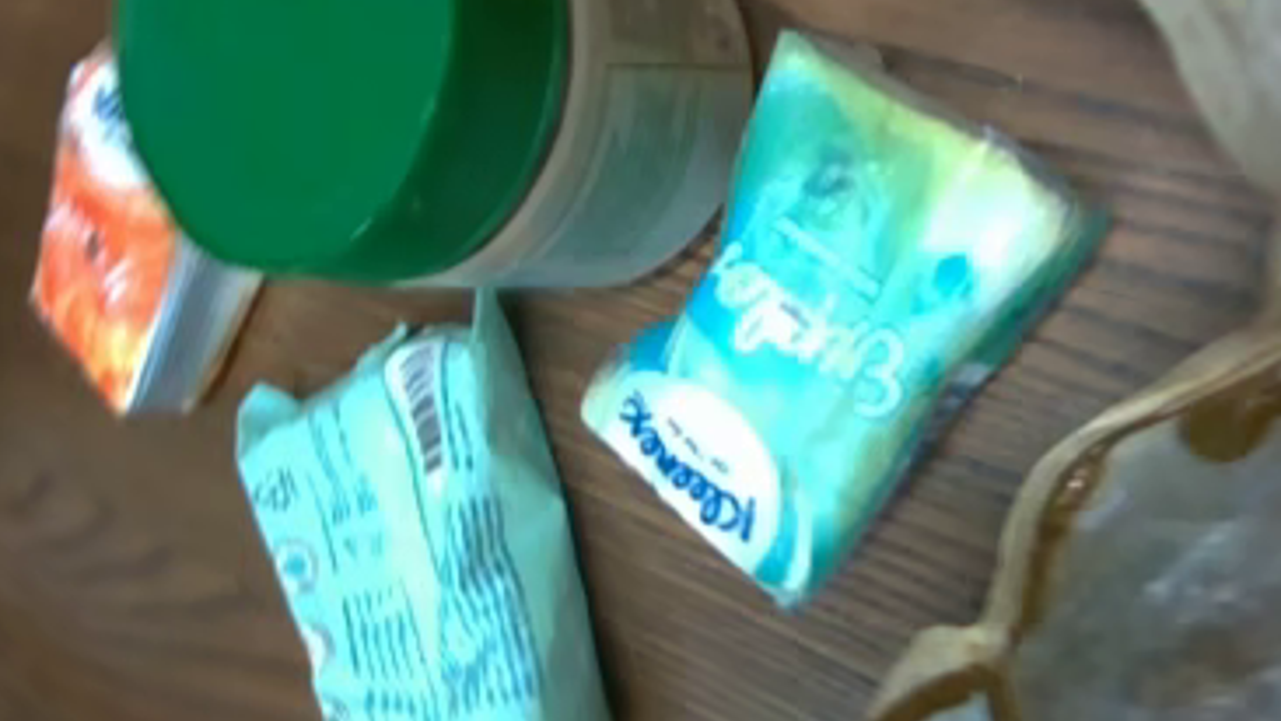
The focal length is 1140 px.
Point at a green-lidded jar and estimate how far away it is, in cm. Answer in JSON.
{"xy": [428, 47], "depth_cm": 13.3}
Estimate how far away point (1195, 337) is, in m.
0.165
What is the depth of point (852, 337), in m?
0.163
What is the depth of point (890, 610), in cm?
19.7
